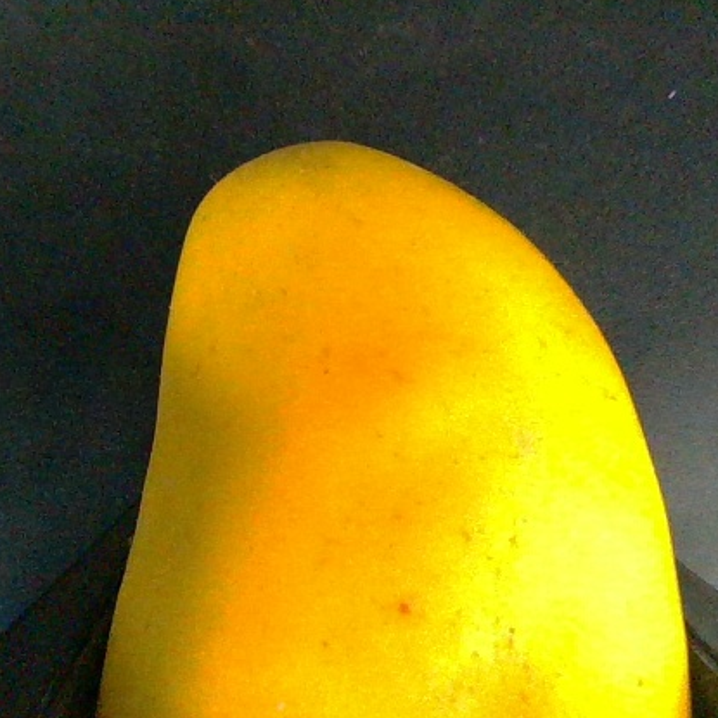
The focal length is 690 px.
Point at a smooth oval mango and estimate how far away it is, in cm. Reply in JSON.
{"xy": [409, 506], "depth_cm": 6.2}
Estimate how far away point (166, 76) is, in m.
0.148
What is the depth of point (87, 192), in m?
0.147
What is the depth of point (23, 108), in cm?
15.1
